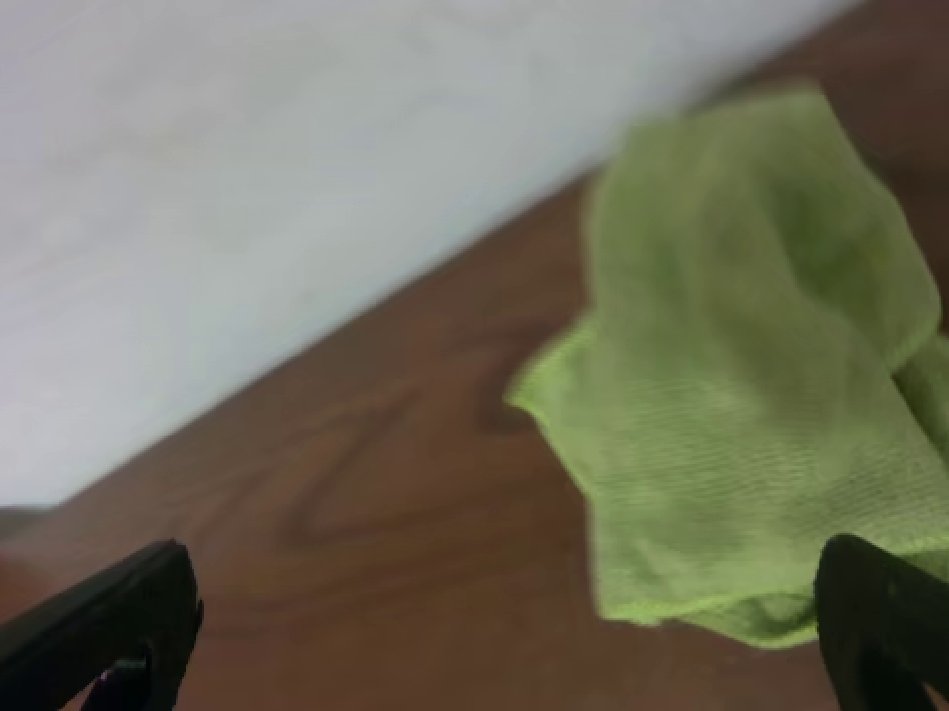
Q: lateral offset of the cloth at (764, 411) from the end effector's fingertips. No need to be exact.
Right: 0.07 m
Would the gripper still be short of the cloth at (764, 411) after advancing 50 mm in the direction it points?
Yes
